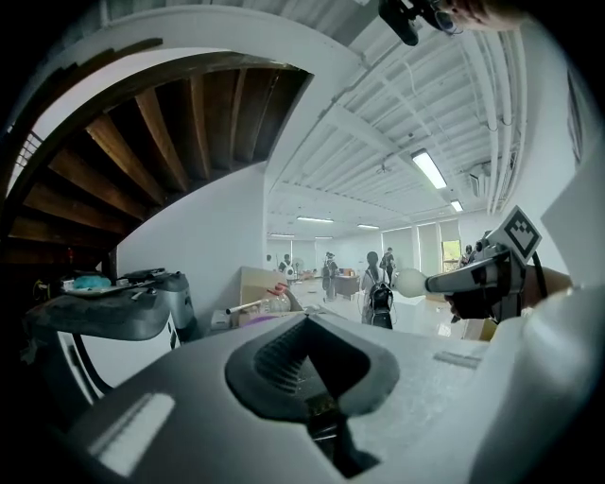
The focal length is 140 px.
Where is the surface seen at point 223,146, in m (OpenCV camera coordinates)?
(-0.723, -0.879, 1.039)

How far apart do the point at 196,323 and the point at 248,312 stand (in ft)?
2.31

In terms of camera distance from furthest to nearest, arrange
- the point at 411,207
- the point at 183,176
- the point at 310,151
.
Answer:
the point at 411,207 → the point at 310,151 → the point at 183,176

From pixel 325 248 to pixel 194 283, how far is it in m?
4.60

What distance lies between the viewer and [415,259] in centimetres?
453.1

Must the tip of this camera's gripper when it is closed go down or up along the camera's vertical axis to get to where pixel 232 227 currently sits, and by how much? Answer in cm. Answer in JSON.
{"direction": "up", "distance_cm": 23.9}

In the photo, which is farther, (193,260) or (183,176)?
(193,260)

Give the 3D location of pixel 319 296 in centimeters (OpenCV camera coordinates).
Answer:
(52.6, 185.9, 484.4)

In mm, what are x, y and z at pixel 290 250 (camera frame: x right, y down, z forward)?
(-505, 243, 5362)

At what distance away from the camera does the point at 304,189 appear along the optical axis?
271.2 centimetres

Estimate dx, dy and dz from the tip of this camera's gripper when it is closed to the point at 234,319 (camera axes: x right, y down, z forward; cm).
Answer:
(-53.9, 53.5, 85.1)

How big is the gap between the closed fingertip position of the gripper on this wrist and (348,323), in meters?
0.03

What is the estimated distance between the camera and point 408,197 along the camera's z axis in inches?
115.62

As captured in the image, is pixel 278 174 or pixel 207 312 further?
pixel 278 174

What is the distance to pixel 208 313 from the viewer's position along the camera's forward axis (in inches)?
51.56

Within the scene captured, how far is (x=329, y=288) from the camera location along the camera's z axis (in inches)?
189.45

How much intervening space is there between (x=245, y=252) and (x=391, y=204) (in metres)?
3.86

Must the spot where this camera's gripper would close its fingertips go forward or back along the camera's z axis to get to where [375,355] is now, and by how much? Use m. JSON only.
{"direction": "back", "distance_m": 0.063}

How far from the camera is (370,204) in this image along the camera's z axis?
11.674 feet

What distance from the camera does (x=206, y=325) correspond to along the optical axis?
1.27 meters

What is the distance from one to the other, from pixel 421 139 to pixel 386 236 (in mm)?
4972

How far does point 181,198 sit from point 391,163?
8.179ft

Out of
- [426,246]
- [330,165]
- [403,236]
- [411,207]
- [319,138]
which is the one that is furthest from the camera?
[403,236]

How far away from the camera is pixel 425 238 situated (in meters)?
4.26

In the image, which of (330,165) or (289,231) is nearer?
(330,165)

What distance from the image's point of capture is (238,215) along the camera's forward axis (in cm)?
156.8

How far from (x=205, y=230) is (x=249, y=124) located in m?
1.14
